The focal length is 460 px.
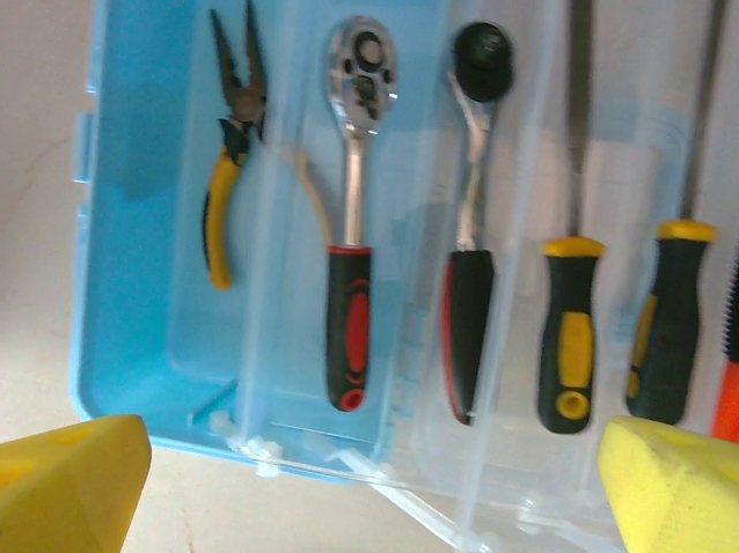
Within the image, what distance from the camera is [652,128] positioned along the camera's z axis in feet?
0.452

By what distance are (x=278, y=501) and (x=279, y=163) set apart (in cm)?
20.8

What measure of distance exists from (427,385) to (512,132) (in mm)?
106

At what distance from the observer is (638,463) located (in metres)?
0.082

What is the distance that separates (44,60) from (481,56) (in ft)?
0.897

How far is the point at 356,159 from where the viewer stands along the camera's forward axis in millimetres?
171

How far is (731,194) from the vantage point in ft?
0.432

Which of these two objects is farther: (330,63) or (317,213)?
(317,213)

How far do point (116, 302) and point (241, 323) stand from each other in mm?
69

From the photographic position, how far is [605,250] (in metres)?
0.141

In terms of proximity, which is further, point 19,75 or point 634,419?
point 19,75

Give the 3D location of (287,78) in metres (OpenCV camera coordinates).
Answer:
(-0.046, -0.112, 0.256)

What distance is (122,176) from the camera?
0.220 meters

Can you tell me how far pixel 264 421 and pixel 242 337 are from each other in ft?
0.306

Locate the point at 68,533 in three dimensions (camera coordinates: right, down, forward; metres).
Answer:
(-0.048, 0.041, 0.072)

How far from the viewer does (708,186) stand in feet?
0.435

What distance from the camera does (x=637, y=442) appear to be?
0.082 m

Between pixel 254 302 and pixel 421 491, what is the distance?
14.9 cm

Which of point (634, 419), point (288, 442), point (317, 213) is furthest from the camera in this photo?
point (317, 213)

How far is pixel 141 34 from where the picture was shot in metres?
0.218

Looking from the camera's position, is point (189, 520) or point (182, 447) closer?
point (182, 447)

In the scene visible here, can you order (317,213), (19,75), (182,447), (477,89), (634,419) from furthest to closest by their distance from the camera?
(19,75) > (317,213) > (182,447) > (477,89) > (634,419)

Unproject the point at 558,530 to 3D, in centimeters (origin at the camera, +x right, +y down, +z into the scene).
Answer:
(6.2, 8.3, 14.8)
